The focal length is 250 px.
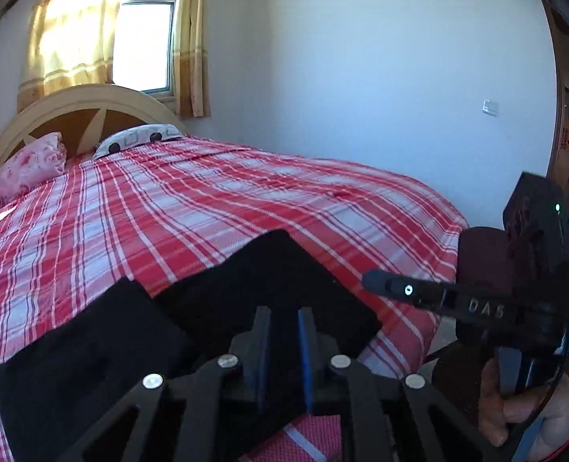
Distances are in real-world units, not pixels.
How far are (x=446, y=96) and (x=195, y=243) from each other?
4.302 ft

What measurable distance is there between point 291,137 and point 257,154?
111.8cm

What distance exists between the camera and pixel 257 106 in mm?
1953

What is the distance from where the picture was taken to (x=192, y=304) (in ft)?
0.620

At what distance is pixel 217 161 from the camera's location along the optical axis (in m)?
0.765

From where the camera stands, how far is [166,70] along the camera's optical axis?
4.808 ft

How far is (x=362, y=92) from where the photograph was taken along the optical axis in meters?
1.278

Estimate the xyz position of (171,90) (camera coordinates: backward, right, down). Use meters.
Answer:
(-1.539, -0.865, -1.117)

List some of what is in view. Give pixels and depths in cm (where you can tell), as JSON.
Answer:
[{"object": "cream headboard", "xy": [89, 100]}, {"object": "bed", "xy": [249, 204], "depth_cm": 39.6}, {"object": "patterned pillow", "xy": [137, 140], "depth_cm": 115.4}, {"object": "curtained window", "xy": [141, 44]}, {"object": "floor", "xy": [445, 332]}, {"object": "pink pillow", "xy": [26, 172]}]

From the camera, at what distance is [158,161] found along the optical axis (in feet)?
2.576

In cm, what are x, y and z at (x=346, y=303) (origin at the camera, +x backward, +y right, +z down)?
(-19.6, 5.3, 6.1)

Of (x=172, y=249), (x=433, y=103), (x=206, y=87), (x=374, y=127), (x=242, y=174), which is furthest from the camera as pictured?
(x=206, y=87)

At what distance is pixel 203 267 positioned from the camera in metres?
0.238

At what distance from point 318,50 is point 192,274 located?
1.788 m

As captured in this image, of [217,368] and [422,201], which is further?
[422,201]

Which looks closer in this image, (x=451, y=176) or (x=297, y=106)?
(x=451, y=176)

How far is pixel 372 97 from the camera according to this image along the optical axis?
124.3 cm

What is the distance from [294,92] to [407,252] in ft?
5.828
